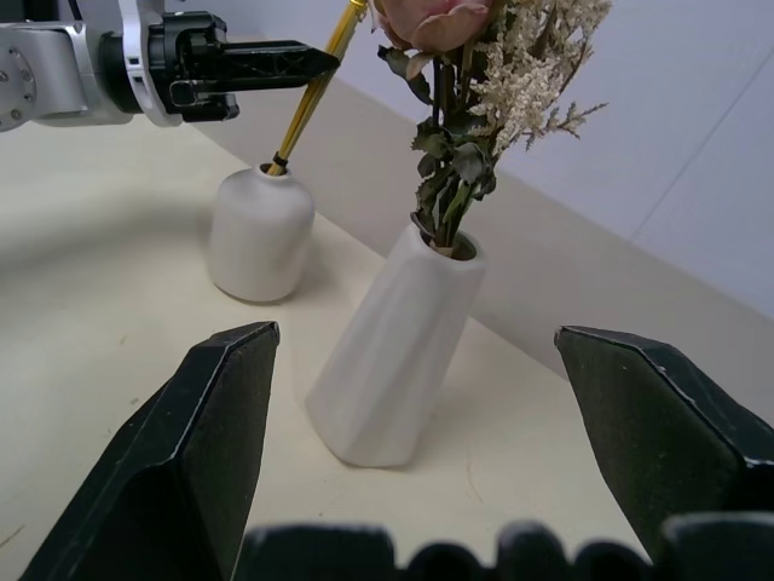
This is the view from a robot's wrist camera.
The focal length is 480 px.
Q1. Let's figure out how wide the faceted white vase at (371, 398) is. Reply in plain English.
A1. 6.0 cm wide.

